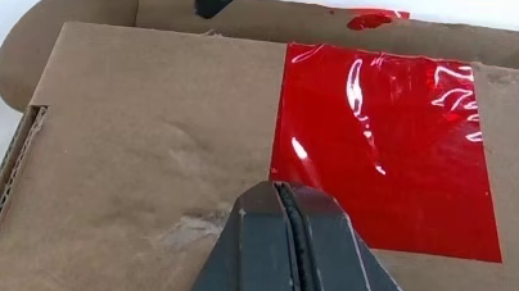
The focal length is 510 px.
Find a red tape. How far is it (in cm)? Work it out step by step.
Pixel: (379, 128)
Edges: (275, 137), (484, 162)
Size in pixels = √((484 - 275)² + (162 - 137)²) = 210 px
Actual size ≈ 4.7 cm
Distance from the camera = focal length · actual size / size in pixels = 510 · 4.7 / 210 = 11.4 cm
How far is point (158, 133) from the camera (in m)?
0.116
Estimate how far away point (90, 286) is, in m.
0.096
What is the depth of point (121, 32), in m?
0.131
